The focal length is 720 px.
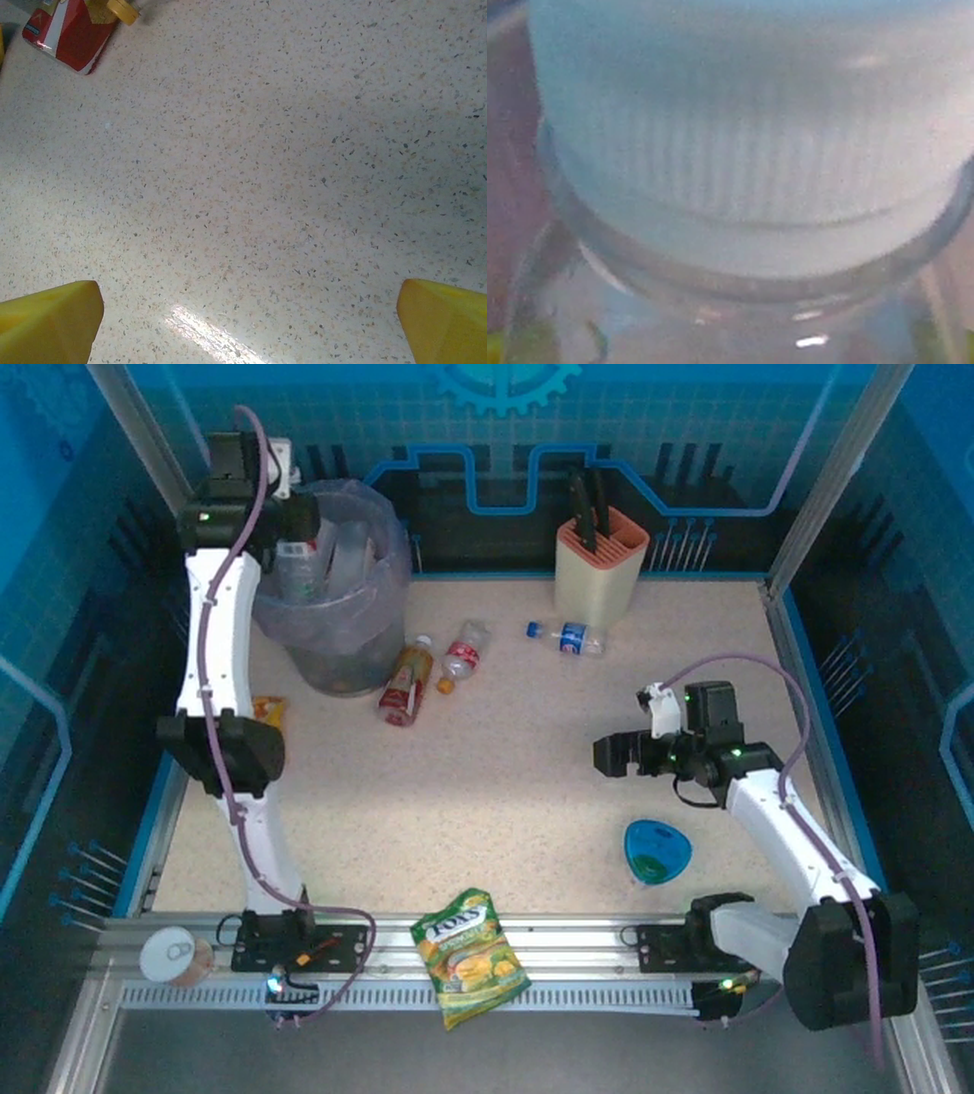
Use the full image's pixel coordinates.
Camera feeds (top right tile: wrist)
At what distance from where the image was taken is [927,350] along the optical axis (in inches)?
3.20

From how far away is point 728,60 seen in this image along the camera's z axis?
0.06 metres

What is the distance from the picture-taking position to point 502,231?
252mm

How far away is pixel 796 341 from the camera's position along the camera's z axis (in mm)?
80

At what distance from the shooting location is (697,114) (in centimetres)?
6.0

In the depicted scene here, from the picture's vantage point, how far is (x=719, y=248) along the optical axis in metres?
0.07

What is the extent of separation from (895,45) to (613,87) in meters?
0.02

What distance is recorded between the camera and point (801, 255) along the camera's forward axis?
0.07 m

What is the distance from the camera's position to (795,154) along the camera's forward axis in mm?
62

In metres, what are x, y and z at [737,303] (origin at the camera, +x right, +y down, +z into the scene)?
(0.001, 0.012, 0.077)

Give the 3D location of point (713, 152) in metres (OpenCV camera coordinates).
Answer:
(-0.001, -0.003, 0.062)

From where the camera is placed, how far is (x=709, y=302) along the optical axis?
0.08 m

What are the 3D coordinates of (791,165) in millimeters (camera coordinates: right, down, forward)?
(5, -2, 63)
